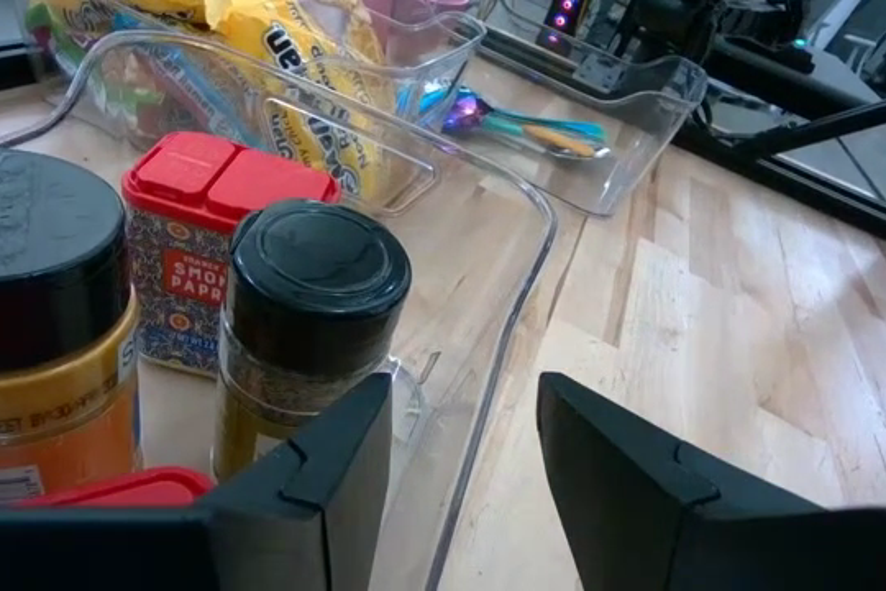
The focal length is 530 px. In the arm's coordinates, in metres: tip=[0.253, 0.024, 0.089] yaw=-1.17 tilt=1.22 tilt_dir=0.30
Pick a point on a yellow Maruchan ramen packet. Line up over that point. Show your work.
Yellow Maruchan ramen packet: at (291, 32)
Where the gripper would land: (361, 589)
Offset right in the picture ≈ -0.079 m
Offset up in the picture ≈ 0.222 m
Picture right, in the arm's axes = (cos(yaw), sin(yaw)) = (cos(-1.17), sin(-1.17)) = (0.390, -0.921)
Picture up, in the arm's axes = (-sin(yaw), cos(yaw)) = (0.921, 0.390)
Move = offset right × picture right + offset up × picture up = -0.079 × (0.390, -0.921) + 0.222 × (0.921, 0.390) = (0.174, 0.159) m
Goal = tip + move = (0.253, 0.024) + (0.174, 0.159) = (0.427, 0.183) m
Length of the move = √(0.174² + 0.159²) = 0.236 m
Lined up before moving (within 0.02 m)? 0.236 ≥ 0.02, so no
